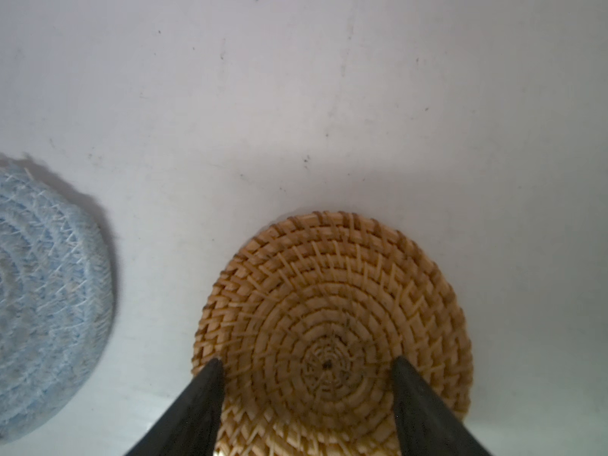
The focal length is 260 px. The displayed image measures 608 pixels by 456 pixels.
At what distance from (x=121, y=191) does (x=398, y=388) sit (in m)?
0.125

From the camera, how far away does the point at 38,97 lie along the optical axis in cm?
10.6

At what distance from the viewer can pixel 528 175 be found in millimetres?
100

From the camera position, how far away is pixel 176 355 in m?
0.103

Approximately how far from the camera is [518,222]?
0.328 ft

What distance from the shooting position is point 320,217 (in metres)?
0.098

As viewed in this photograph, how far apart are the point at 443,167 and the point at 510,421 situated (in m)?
0.096

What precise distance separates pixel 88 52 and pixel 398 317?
15.9cm

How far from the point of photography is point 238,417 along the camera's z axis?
9.4cm

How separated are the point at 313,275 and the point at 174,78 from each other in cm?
9.3

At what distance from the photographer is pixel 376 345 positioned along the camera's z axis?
9.5 centimetres

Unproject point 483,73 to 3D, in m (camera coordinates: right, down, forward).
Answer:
(0.073, -0.058, 0.102)

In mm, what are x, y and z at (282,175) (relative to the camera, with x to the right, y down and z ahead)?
(-8, -20, 103)

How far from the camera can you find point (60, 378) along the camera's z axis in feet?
0.324
